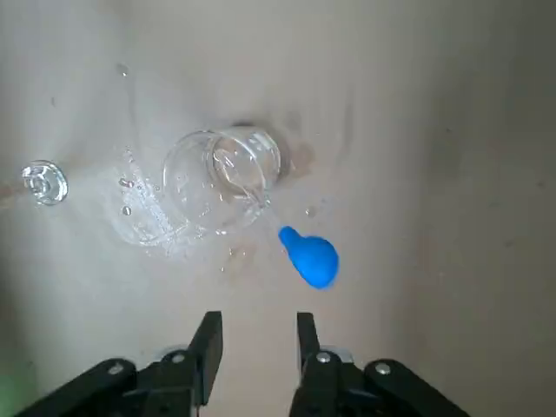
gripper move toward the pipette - right by 2.7 cm / up by 1.8 cm / forward by 5.7 cm
